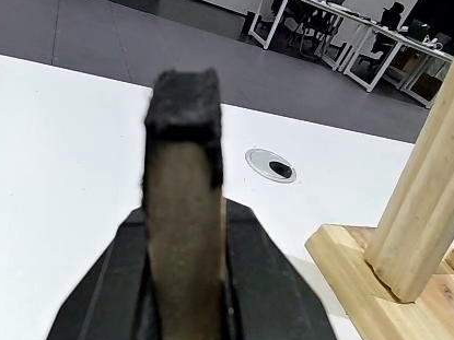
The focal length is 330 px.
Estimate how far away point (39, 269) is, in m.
0.18
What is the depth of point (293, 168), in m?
0.38
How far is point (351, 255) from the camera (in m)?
0.24
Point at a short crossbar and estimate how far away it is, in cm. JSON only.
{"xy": [185, 254], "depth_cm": 5.9}
